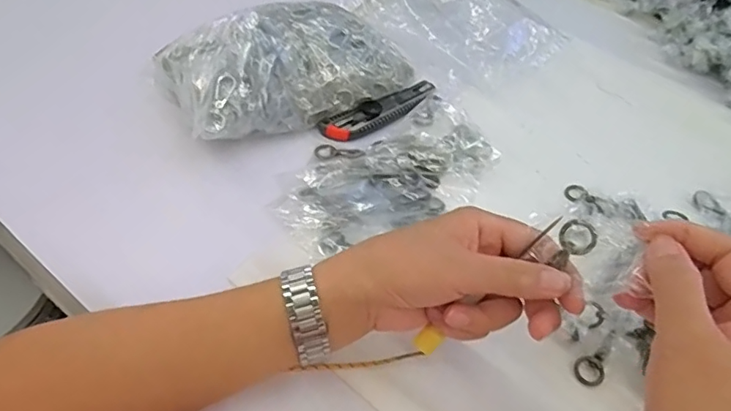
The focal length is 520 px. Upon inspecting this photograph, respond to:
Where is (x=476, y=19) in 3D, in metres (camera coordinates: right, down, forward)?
(0.140, -0.235, 0.650)

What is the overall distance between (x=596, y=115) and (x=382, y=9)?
0.984 ft

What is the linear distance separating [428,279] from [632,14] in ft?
2.207

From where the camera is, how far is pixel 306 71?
1.713ft

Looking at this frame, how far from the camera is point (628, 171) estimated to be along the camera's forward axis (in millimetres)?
556

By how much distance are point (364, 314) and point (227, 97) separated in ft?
0.844

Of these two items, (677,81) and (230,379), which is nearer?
(230,379)

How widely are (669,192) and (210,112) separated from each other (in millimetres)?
466

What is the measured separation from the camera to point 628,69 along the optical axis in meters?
0.668

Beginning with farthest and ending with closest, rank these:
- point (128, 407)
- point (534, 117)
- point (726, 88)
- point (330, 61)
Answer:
point (726, 88) > point (534, 117) > point (330, 61) > point (128, 407)

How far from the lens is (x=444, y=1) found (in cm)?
66.8

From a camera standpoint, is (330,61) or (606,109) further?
(606,109)

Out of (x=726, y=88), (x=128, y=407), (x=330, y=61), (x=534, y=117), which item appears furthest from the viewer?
(x=726, y=88)

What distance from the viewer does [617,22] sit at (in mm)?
754

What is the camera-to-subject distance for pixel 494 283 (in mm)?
314

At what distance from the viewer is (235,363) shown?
0.329 m

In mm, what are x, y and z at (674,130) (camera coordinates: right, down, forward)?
(362, -88, 604)

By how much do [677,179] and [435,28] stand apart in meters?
0.327

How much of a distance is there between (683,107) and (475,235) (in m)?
0.458

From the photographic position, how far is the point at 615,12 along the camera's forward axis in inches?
30.66

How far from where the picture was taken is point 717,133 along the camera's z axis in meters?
0.608

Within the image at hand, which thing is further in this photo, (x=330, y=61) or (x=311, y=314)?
(x=330, y=61)

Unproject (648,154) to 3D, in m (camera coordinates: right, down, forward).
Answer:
(0.316, -0.057, 0.575)
